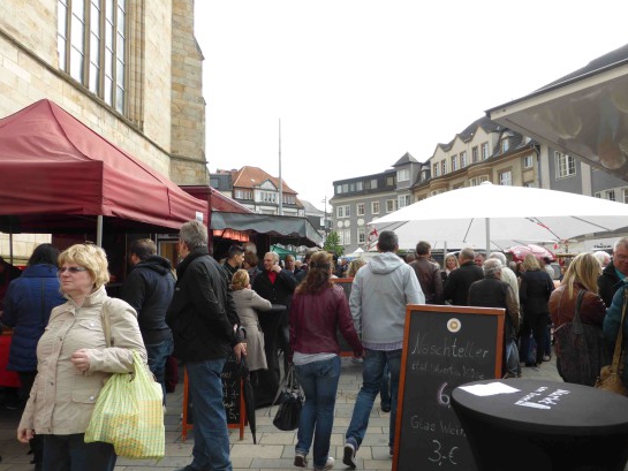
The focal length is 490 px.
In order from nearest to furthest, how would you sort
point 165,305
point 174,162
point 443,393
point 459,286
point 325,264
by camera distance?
point 443,393 → point 325,264 → point 165,305 → point 459,286 → point 174,162

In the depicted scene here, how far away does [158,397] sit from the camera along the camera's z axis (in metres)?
2.49

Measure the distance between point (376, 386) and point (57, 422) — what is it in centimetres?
248

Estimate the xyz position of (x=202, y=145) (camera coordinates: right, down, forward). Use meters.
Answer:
(-4.06, -3.27, 18.12)

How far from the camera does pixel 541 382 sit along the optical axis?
2.44 metres

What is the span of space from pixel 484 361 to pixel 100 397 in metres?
2.38

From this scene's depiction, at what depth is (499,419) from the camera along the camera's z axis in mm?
1883

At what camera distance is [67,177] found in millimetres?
4327

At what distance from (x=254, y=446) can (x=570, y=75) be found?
13.0 ft

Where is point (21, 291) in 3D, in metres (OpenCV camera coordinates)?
(-2.43, 0.47, 4.16)

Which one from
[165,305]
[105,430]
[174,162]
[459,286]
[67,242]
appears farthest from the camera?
[174,162]

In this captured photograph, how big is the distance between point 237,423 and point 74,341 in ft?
9.02

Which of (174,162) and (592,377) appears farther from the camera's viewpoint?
(174,162)

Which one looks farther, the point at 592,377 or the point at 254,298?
the point at 254,298

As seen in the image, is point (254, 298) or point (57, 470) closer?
point (57, 470)

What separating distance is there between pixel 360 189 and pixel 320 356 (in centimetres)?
7617

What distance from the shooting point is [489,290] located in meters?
5.90

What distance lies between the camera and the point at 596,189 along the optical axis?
1208 inches

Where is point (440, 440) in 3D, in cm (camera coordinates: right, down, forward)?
(88, 142, 336)

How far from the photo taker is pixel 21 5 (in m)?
8.47

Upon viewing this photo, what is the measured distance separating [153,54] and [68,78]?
569 centimetres

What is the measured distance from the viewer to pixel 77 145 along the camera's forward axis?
505cm

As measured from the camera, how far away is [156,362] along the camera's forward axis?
5.15 meters
